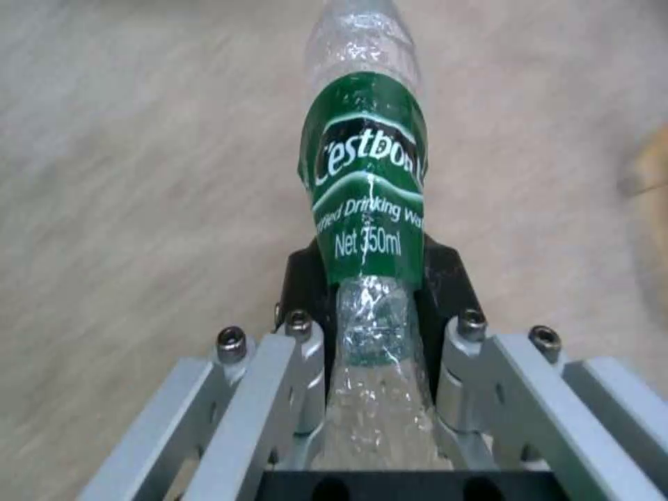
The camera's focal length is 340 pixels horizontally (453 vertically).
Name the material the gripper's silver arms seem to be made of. Metal, likely aluminum
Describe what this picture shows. A gripper with silver arms and black jaws is around a clear bottle with a green label, above a blurry beige surface.
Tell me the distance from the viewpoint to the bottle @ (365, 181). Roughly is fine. 4 inches
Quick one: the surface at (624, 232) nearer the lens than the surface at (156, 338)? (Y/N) N
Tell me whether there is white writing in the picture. Yes, there is white writing on the label.
